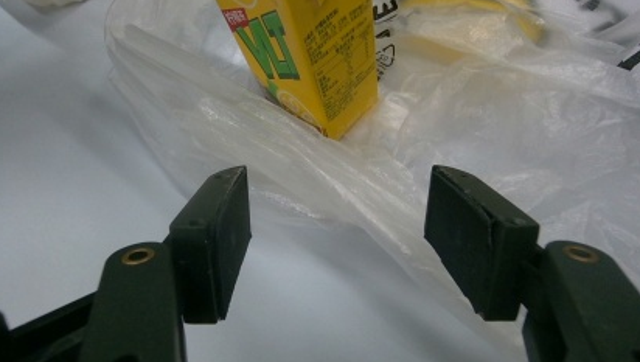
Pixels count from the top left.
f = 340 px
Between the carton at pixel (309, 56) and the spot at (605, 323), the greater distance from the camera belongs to the carton at pixel (309, 56).
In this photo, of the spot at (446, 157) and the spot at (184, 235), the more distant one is the spot at (446, 157).
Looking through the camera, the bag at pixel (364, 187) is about 175 mm away.
